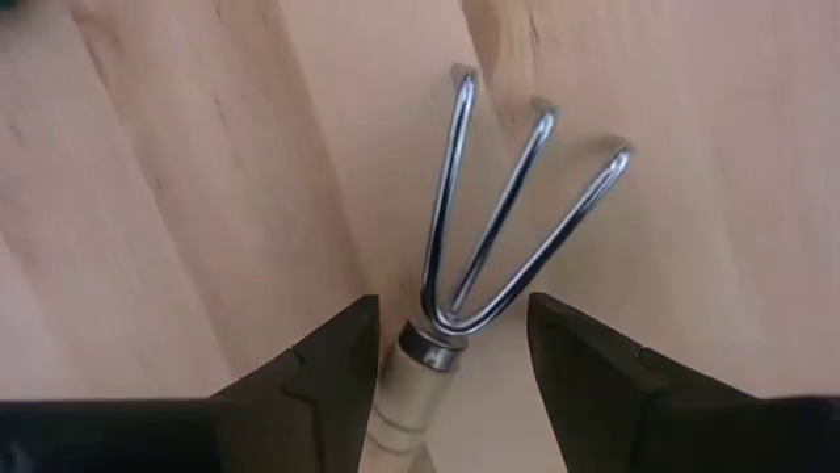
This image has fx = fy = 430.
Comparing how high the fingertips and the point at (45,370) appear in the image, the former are higher.
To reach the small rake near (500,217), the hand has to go right.
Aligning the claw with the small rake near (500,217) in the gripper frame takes 11 millimetres right and 23 millimetres up.
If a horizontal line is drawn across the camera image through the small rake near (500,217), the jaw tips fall below it.
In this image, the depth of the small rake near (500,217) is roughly 108 millimetres.
